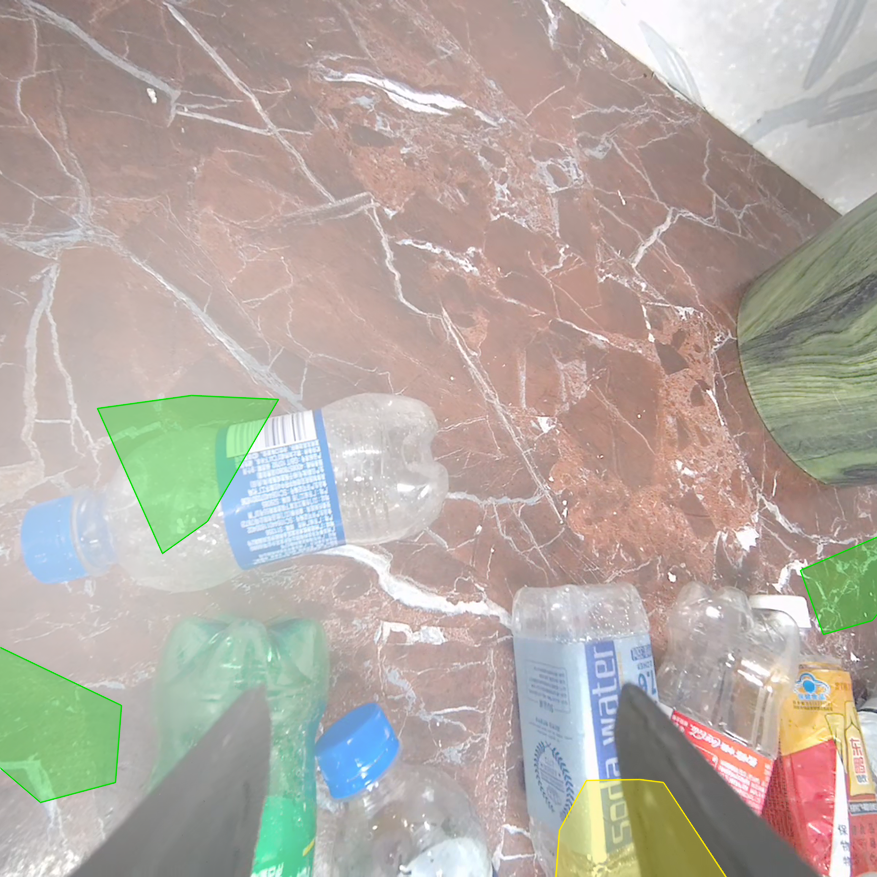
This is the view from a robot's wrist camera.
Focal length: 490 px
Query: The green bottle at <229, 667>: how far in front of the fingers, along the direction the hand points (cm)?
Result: About 5.7 cm along the axis.
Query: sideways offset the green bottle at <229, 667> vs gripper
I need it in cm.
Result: Probably 7.1 cm left.
